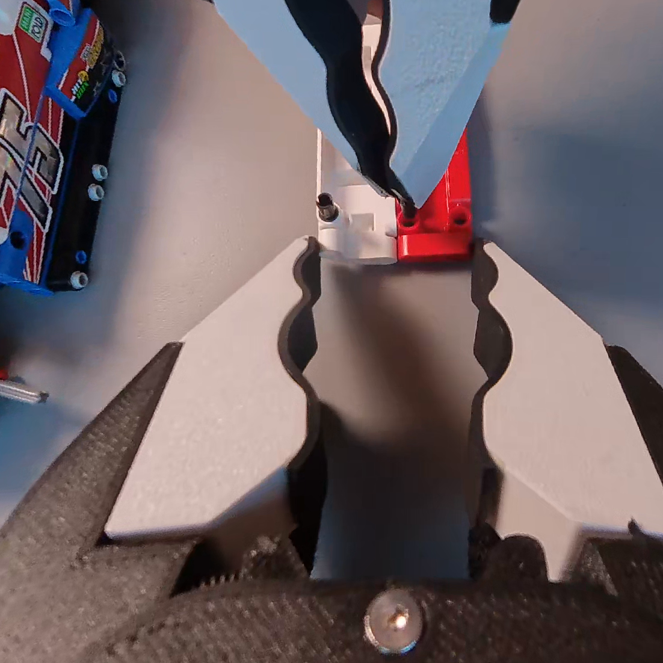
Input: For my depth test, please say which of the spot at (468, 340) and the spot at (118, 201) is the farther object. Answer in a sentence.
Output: The spot at (118, 201) is the farther one.
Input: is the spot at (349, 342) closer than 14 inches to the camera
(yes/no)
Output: yes
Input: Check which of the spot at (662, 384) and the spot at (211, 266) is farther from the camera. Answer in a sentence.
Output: The spot at (211, 266) lies farther out.
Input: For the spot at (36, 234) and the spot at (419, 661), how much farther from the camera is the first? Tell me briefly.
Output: Estimated 4.6 inches.
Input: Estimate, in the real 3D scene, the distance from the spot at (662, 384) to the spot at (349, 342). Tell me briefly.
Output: 3.7 inches
